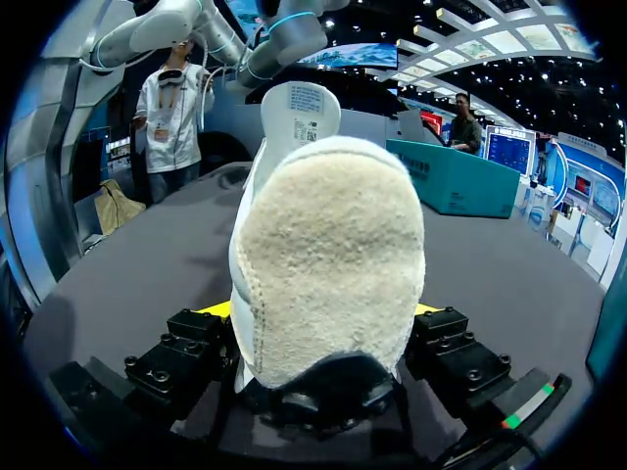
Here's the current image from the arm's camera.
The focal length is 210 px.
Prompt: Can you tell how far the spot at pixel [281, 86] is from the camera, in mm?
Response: 137

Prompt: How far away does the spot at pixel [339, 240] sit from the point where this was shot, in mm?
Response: 48

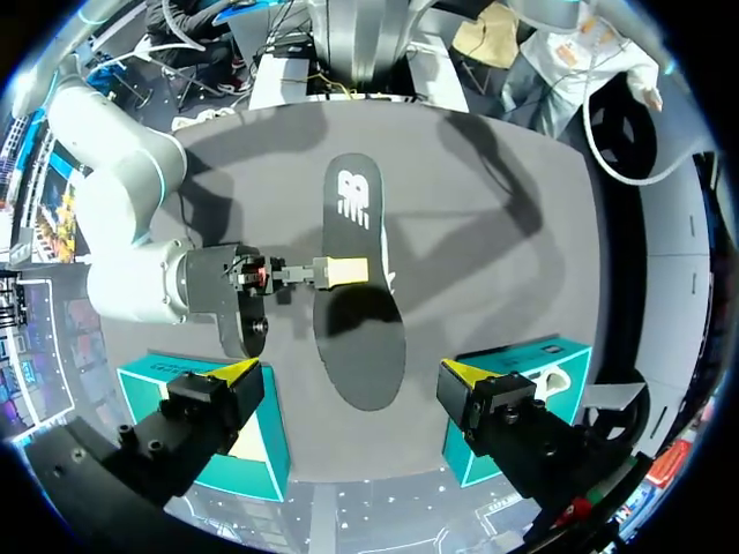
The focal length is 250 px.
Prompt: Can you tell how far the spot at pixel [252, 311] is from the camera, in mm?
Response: 223

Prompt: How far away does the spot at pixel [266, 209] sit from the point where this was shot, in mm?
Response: 469

